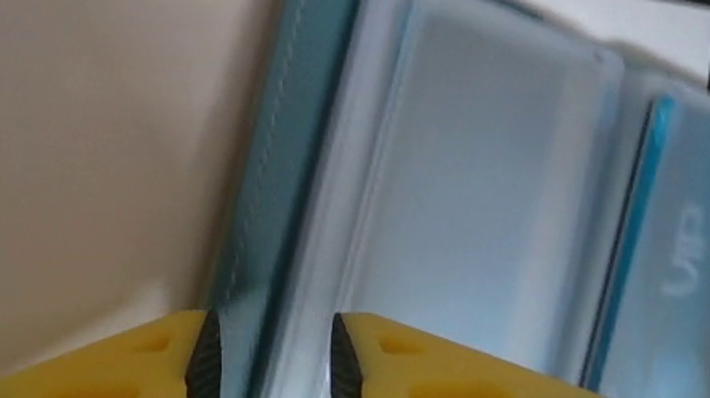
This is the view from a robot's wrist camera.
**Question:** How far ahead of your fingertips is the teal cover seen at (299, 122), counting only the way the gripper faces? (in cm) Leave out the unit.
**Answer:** 2.6

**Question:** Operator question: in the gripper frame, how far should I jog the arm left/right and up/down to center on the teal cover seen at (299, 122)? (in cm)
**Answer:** right: 0.4, then up: 2.3

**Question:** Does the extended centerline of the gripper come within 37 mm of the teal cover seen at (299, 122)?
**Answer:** yes

